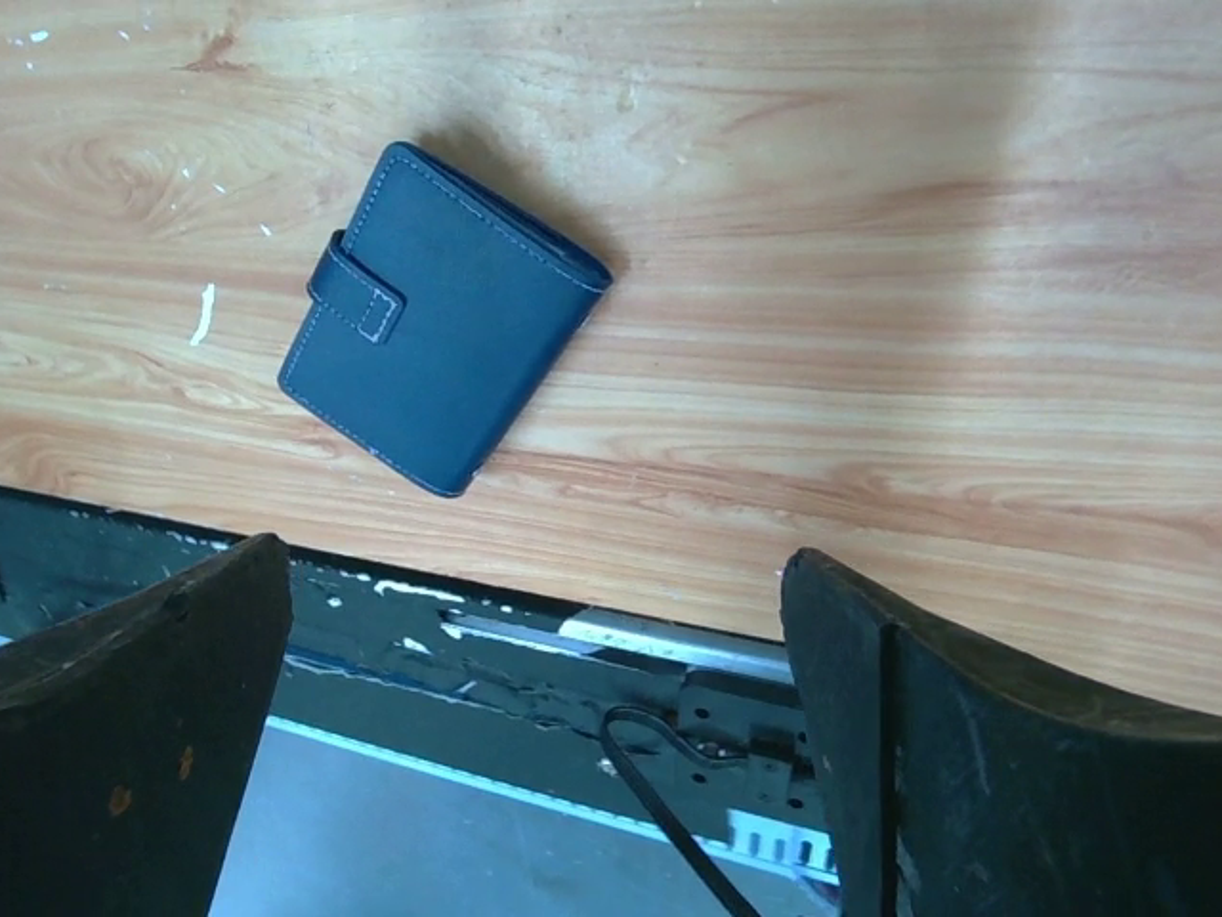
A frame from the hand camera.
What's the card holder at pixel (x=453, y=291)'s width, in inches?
~3.1 in

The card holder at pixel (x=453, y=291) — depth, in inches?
~9.8 in

